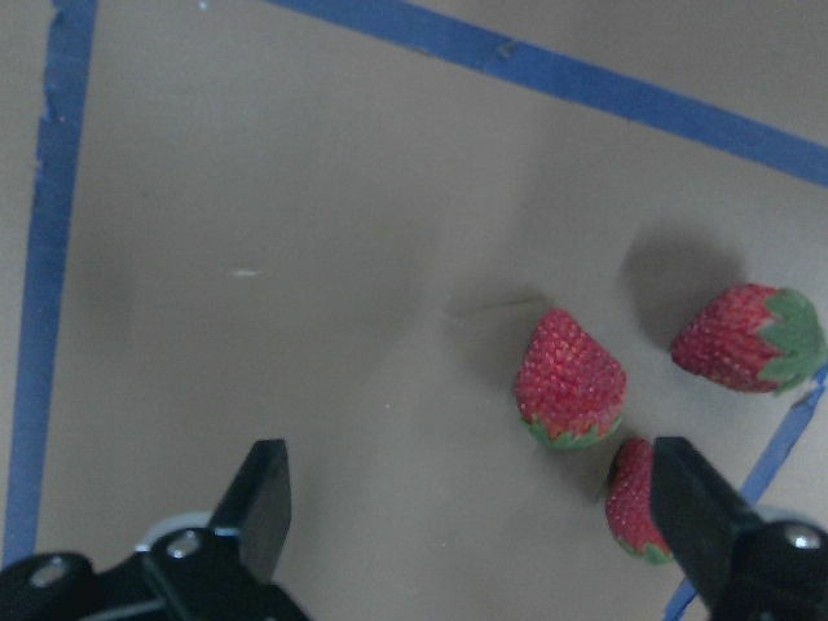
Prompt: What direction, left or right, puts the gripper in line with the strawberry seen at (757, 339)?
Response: right

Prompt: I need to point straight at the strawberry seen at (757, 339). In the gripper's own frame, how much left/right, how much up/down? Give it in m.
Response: right: 0.077 / up: 0.029

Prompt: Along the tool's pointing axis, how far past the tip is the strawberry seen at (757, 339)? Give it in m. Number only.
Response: 0.010

